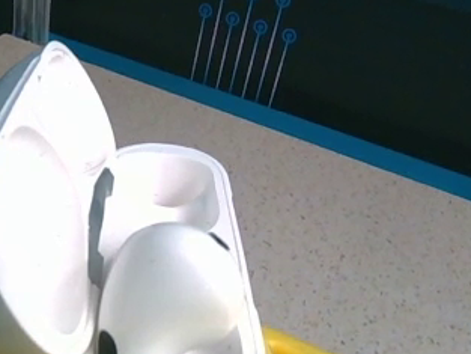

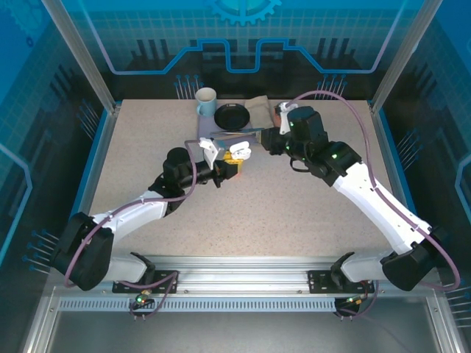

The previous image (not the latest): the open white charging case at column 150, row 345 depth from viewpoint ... 5.9 centimeters
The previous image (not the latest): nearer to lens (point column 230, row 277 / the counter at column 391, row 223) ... point column 230, row 277
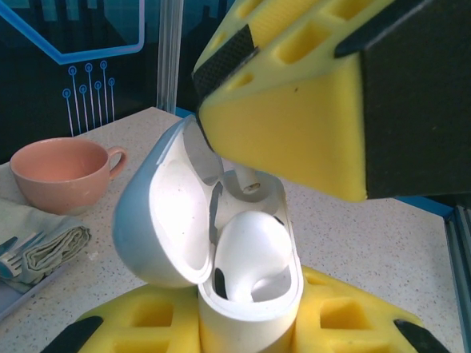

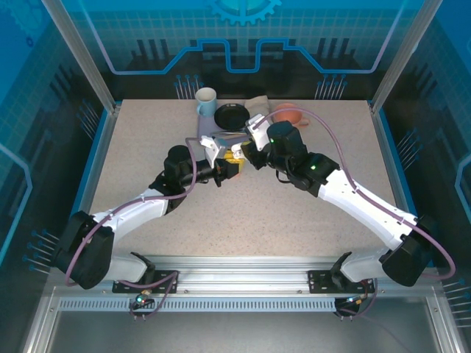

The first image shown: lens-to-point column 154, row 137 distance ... 62.6 centimeters
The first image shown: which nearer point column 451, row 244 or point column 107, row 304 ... point column 107, row 304
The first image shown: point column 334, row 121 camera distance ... 74.1 centimeters
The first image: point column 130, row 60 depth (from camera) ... 79.7 centimeters
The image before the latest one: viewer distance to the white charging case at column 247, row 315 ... 5.5 centimeters
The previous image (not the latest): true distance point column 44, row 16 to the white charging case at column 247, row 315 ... 60.6 centimeters
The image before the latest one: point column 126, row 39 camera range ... 66.1 centimeters
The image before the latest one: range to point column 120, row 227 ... 5.2 centimeters
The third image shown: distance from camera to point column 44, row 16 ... 49.5 centimeters
